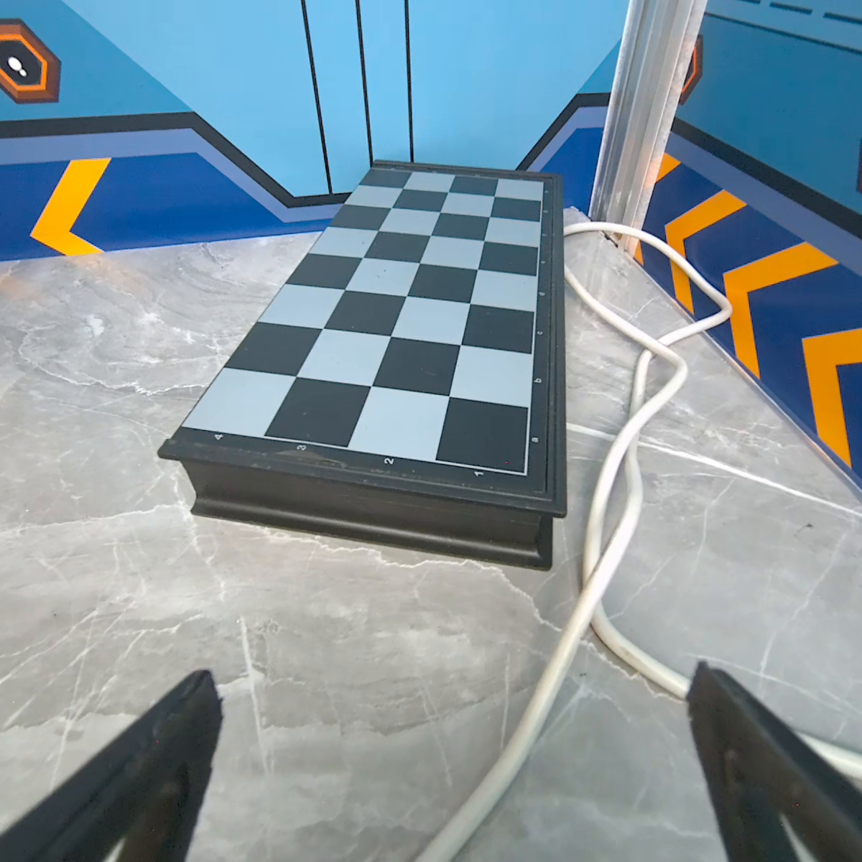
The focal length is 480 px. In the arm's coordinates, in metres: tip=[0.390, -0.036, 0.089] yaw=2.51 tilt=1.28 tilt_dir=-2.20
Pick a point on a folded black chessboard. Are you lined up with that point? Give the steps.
Folded black chessboard: at (401, 330)
Where the gripper would land if lowered vertically: (455, 794)
Offset right in the picture ≈ -0.030 m
Offset up in the picture ≈ 0.174 m
Picture right, in the arm's axes = (cos(yaw), sin(yaw)) = (cos(2.51), sin(2.51)) = (-0.807, 0.590)
Picture up, in the arm's axes = (-sin(yaw), cos(yaw)) = (-0.590, -0.807)
Move = offset right * picture right + offset up * picture up = -0.030 * (-0.807, 0.590) + 0.174 * (-0.590, -0.807) = (-0.078, -0.158) m
Goal = tip + move = (0.390, -0.036) + (-0.078, -0.158) = (0.312, -0.194) m
Distance to move = sqrt((-0.078)^2 + (-0.158)^2) = 0.176 m
Lined up (within 0.02 m)? 0.176 >= 0.02, so no
